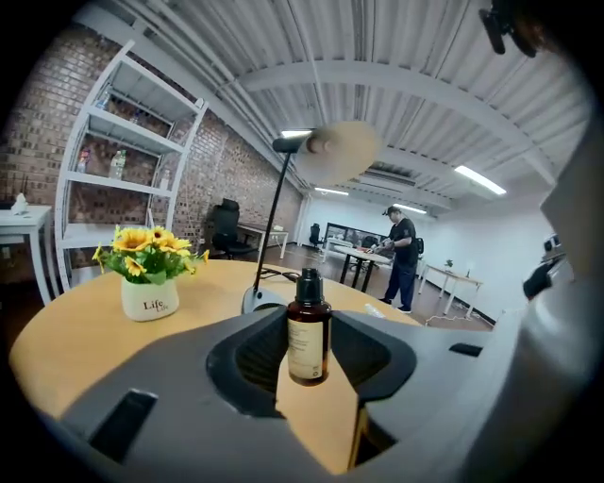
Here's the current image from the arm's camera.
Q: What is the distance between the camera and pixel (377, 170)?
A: 329.1 cm.
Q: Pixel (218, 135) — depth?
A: 178.3 cm.
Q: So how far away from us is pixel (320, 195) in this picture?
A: 562.0 cm.
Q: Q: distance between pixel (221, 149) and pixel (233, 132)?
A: 44.1 cm.
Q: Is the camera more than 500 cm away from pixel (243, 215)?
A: No.
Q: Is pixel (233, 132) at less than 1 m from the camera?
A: No.
